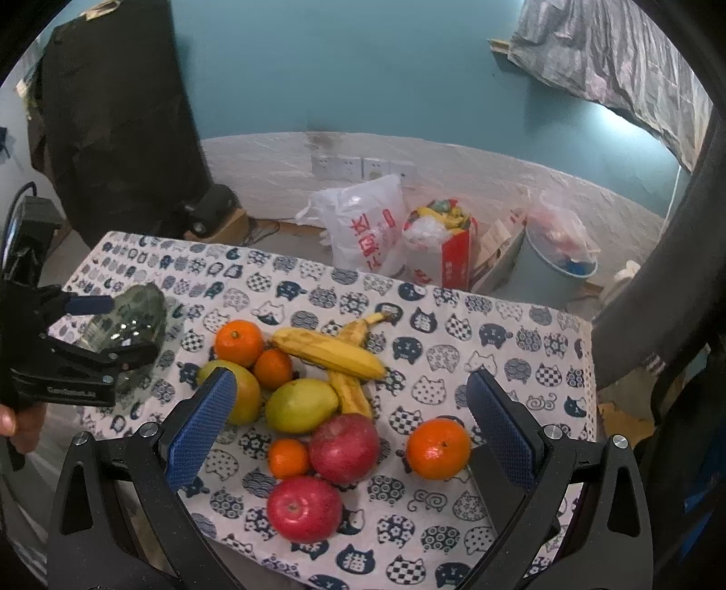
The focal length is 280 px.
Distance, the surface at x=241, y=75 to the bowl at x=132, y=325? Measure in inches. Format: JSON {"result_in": 31.8}
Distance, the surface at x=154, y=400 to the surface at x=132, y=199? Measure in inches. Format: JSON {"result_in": 30.5}
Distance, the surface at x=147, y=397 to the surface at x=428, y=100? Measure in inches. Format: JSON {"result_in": 34.0}
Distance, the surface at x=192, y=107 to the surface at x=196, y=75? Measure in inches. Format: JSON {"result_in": 5.7}
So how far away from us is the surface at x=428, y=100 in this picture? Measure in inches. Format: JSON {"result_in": 23.3}
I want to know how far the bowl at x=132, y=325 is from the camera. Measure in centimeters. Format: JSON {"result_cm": 40.7}
